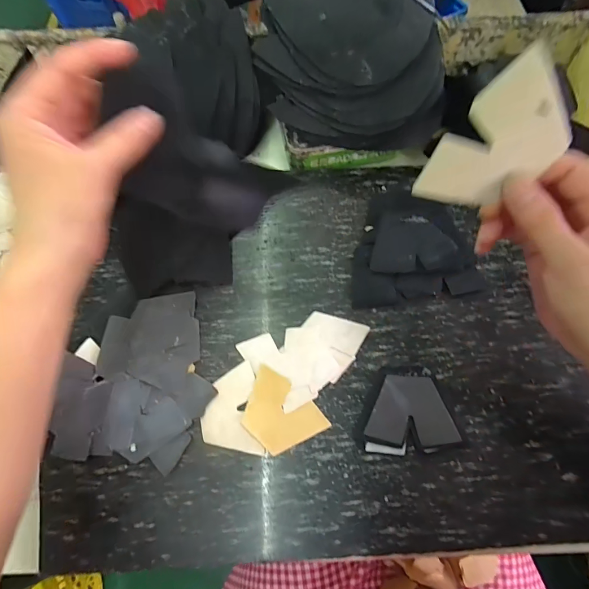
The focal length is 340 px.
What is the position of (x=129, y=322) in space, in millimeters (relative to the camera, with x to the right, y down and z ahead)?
(-167, 28, 343)

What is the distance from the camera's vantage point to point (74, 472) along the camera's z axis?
297 millimetres

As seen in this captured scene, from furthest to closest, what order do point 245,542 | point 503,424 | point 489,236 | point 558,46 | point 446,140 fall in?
point 558,46 > point 503,424 > point 245,542 > point 489,236 > point 446,140

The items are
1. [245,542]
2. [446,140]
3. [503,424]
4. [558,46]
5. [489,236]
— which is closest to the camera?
[446,140]

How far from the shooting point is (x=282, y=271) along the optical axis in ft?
1.22

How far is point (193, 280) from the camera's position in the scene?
14.20 inches

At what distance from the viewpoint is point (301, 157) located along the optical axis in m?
0.41

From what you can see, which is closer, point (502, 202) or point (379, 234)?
point (502, 202)

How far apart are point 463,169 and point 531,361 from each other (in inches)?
9.06

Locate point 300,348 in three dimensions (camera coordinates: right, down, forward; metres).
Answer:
(0.006, 0.054, 0.334)

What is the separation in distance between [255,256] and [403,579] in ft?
1.25

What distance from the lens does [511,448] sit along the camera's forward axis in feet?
0.99

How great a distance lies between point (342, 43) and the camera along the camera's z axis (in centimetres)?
35.8

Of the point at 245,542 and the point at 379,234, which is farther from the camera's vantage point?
the point at 379,234

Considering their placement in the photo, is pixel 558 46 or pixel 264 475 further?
pixel 558 46

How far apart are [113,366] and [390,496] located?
27.8cm

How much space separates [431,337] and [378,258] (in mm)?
96

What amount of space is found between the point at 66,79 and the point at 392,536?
39.8 centimetres

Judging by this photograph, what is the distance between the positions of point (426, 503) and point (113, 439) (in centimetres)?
27.9

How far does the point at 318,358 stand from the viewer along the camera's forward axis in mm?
329

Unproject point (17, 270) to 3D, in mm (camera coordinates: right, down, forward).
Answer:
(-154, -14, 189)

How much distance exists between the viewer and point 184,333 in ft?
1.12

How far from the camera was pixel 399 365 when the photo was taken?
32.8 cm
